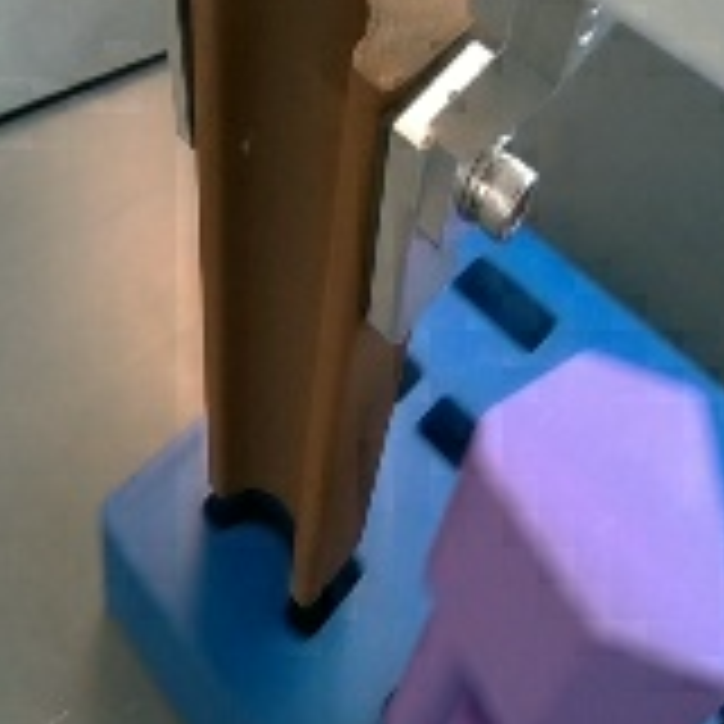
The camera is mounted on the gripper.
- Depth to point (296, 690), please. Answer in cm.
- about 21.3 cm
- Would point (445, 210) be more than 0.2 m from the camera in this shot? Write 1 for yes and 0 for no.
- 0
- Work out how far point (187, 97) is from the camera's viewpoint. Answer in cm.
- about 14.3 cm
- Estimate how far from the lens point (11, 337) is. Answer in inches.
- about 12.6 in
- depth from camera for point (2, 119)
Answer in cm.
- about 39.7 cm
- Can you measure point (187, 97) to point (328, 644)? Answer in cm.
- about 13.7 cm
